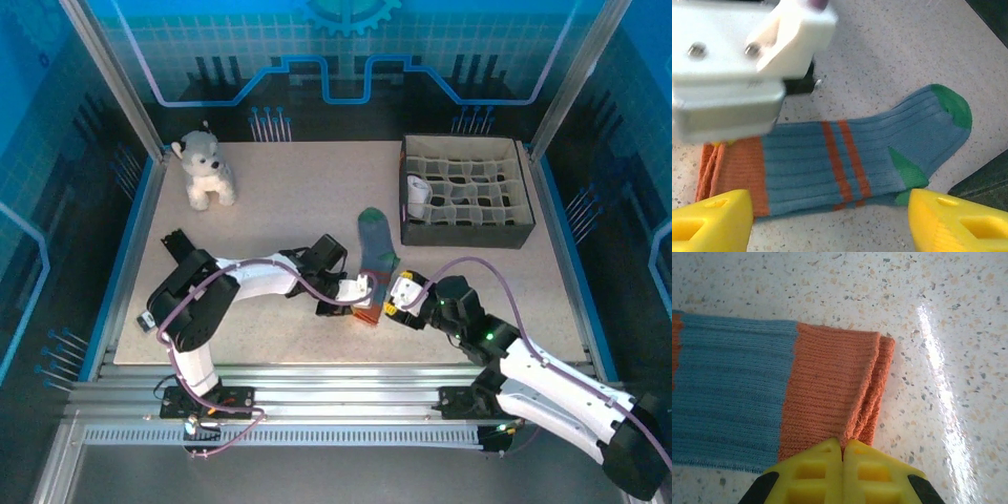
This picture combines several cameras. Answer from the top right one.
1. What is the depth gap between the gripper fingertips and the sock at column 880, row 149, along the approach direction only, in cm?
That'd be 15.5 cm.
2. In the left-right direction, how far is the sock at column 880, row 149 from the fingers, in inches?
My estimate is 2.1 in right.
